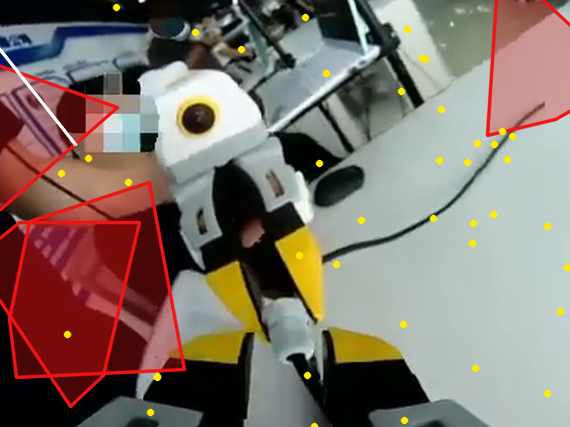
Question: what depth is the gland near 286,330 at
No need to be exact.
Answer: roughly 13 cm

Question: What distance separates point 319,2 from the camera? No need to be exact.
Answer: roughly 62 cm

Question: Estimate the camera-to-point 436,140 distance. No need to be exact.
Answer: roughly 47 cm

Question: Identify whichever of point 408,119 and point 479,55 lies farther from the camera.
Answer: point 479,55

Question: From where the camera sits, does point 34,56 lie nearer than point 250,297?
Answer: no

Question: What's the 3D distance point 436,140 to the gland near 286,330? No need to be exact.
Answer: roughly 45 cm

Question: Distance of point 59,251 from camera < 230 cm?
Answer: yes

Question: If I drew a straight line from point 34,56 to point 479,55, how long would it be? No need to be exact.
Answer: roughly 313 cm

